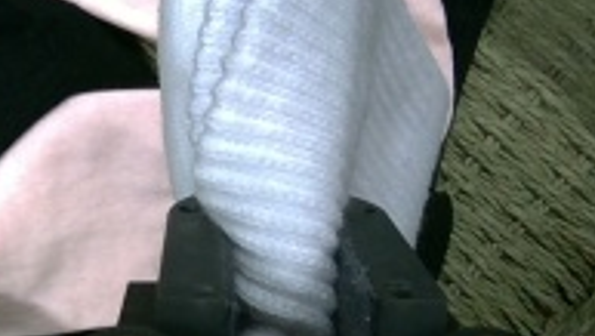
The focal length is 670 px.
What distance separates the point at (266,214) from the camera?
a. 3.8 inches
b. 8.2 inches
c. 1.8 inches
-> a
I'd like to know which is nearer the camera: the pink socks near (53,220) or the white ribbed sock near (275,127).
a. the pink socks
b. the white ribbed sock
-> b
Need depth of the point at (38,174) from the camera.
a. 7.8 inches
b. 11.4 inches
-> a
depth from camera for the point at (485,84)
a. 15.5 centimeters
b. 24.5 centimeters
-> b
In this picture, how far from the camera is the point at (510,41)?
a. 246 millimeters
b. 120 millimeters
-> a
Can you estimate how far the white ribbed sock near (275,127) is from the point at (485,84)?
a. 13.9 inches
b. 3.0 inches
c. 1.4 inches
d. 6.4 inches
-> d
